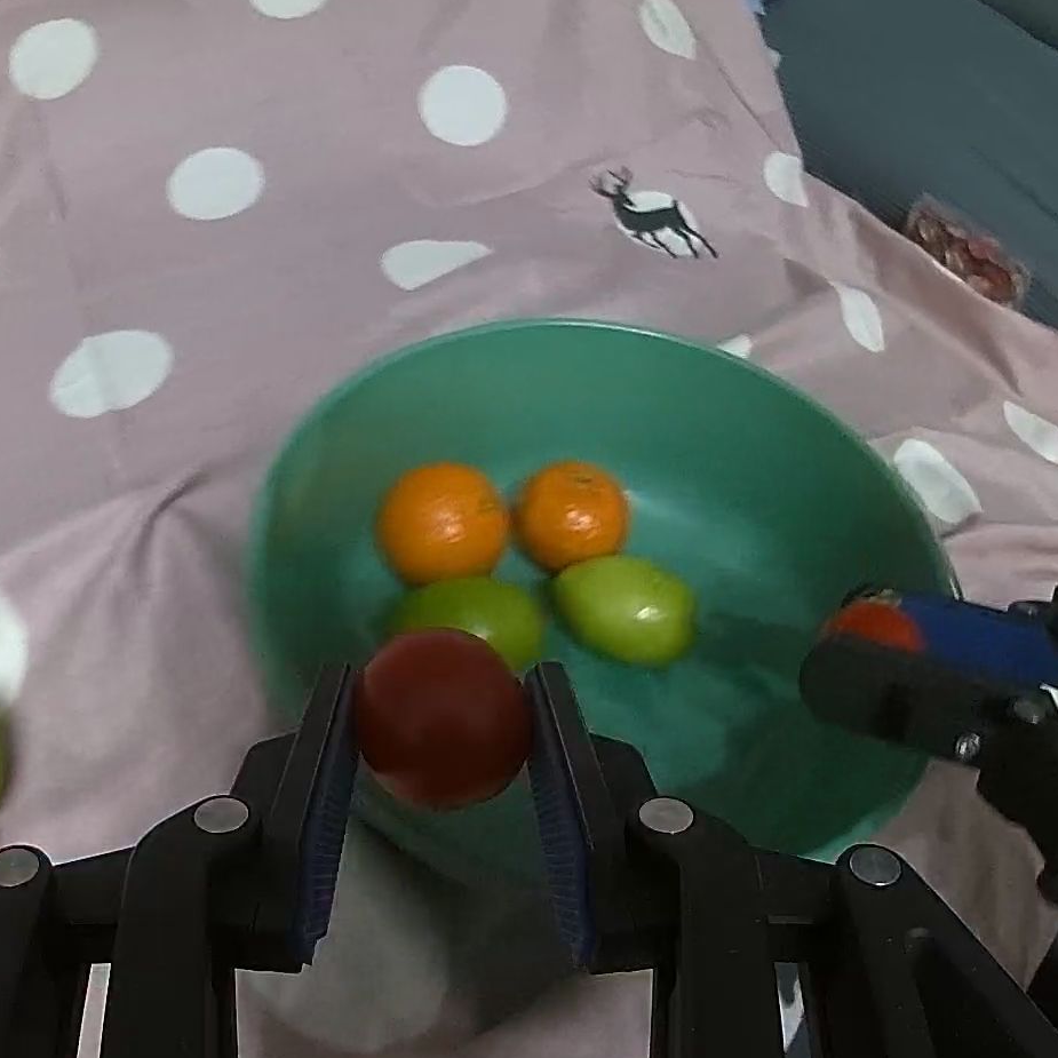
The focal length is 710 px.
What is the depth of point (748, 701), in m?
0.23
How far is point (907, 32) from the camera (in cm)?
49.4
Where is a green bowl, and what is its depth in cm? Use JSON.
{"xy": [757, 495], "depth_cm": 25.8}
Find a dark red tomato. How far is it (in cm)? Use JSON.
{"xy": [439, 707], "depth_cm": 10.4}
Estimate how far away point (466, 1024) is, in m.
0.13
